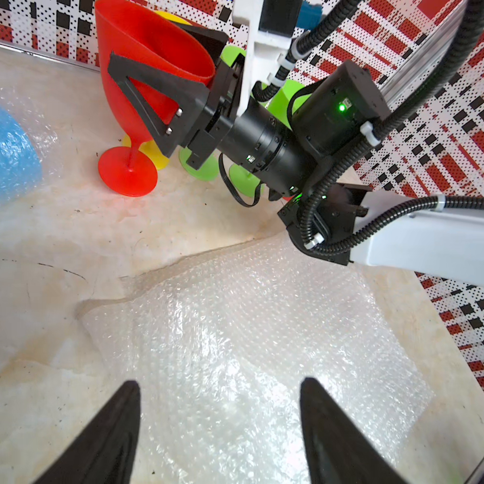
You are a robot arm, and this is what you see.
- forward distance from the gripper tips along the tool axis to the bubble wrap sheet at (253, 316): 0.216 meters
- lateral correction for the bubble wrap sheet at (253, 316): Right
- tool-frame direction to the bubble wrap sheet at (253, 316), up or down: Down
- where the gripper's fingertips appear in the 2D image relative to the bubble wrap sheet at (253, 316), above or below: Below
